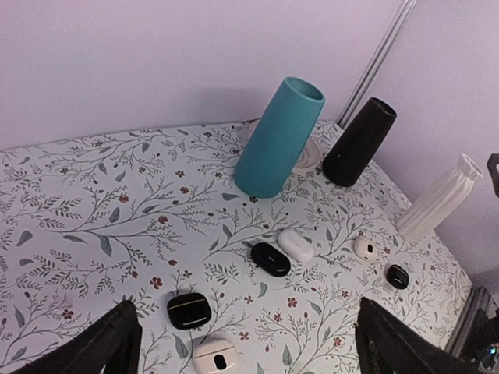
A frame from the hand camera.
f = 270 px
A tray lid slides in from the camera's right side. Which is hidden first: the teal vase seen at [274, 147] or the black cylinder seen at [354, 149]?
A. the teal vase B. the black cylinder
B.

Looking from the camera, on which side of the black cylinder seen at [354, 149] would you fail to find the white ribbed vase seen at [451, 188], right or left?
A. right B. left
B.

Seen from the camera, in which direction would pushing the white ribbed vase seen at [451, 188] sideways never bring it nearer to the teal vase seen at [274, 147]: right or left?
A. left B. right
B.

